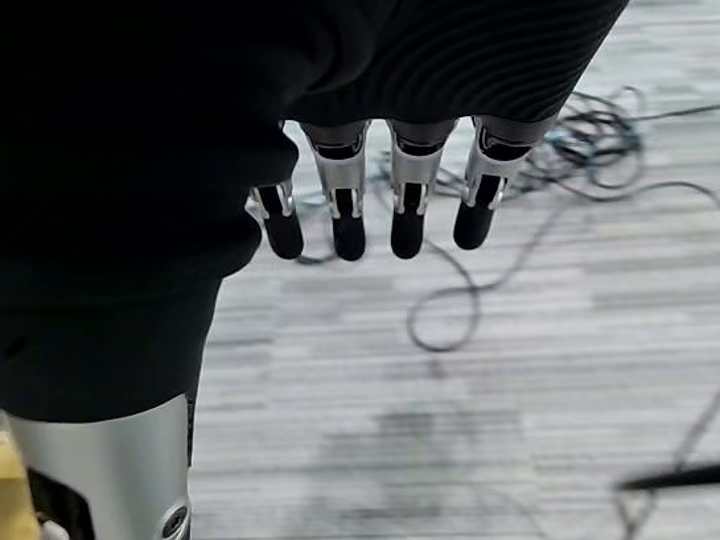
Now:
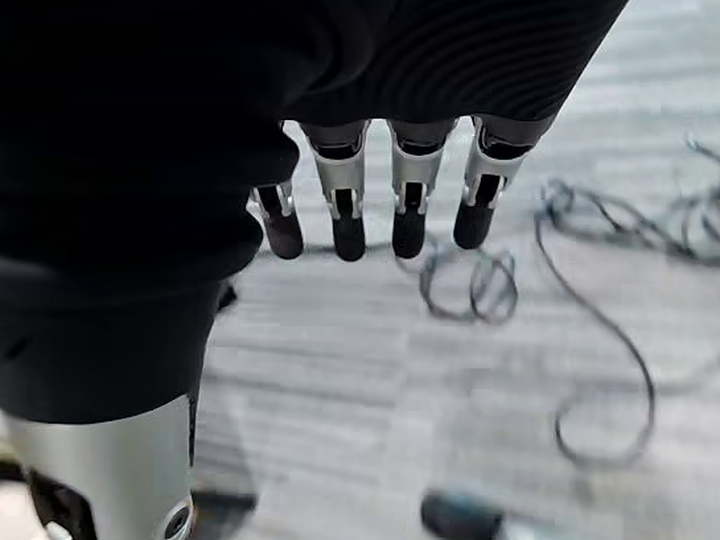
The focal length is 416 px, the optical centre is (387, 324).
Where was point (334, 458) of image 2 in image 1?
[219, 396]
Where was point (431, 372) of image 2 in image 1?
[303, 309]
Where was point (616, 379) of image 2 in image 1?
[449, 288]
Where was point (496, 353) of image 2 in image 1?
[357, 284]
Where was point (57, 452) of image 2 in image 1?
on the gripper
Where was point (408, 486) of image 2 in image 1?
[294, 402]
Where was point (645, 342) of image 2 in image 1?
[466, 259]
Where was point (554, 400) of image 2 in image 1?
[405, 311]
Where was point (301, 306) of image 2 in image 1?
hidden
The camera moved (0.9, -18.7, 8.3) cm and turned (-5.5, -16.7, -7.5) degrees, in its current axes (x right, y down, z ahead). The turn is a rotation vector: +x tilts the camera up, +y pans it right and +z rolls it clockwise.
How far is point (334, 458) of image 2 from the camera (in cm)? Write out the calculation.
In image 1: (219, 396)
Lens distortion: small
Without the rotation = (219, 396) rotated by (5.5, 16.7, 7.5) degrees = (345, 339)
Disparity in y = 339 - 458 = -119 px
Pixels from centre = 339 - 324 = 15 px
Depth = (focal length * move down - pixels from centre * move ahead) / disparity = (416 * (-18.7) - 15 * 8.3) / (-119) = (-7779.2 - 124.5) / (-119) = -7903.7 / (-119) = 66.4 cm
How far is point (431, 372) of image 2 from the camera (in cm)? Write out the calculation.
In image 1: (303, 309)
Lens distortion: small
Without the rotation = (303, 309) rotated by (5.5, 16.7, 7.5) degrees = (430, 266)
Disparity in y = 266 - 372 = -106 px
Pixels from centre = 266 - 324 = -58 px
Depth = (focal length * move down - pixels from centre * move ahead) / disparity = (416 * (-18.7) - (-58) * 8.3) / (-106) = (-7779.2 - (-481.4)) / (-106) = -7297.8 / (-106) = 68.8 cm
